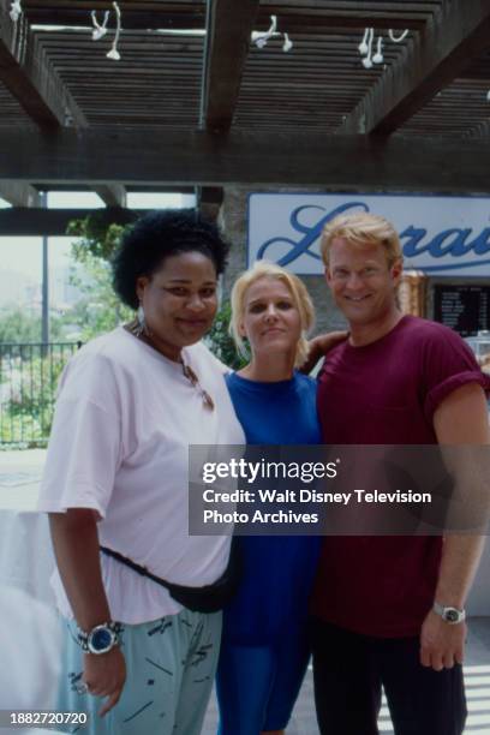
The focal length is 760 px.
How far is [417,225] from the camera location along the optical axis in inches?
202

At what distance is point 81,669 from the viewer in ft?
4.79

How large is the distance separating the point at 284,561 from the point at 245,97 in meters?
3.07

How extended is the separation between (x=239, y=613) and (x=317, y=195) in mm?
3559

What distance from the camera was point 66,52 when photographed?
354cm

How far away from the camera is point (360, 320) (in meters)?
1.68

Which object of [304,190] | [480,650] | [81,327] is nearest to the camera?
[480,650]

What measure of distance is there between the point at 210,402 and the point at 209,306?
7.8 inches

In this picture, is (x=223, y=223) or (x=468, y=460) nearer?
(x=468, y=460)

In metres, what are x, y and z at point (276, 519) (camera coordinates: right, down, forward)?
(0.07, 0.34, 1.71)

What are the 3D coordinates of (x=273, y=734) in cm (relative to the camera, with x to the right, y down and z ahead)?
(7, 88, 182)

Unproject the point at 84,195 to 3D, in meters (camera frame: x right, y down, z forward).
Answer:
(-2.28, -2.46, 10.86)

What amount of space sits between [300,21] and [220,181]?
1.29 meters

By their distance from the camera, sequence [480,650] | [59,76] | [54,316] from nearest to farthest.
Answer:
[480,650] → [59,76] → [54,316]

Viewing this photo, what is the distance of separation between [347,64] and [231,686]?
2.97 m

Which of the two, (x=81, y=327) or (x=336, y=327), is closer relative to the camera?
(x=336, y=327)

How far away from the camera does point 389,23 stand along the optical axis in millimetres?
2986

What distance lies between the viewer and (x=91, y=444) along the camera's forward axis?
1329 millimetres

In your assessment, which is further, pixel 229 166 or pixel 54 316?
pixel 54 316

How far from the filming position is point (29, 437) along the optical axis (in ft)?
28.0

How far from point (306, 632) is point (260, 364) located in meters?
0.64

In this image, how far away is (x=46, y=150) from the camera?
158 inches

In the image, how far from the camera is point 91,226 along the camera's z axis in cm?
797
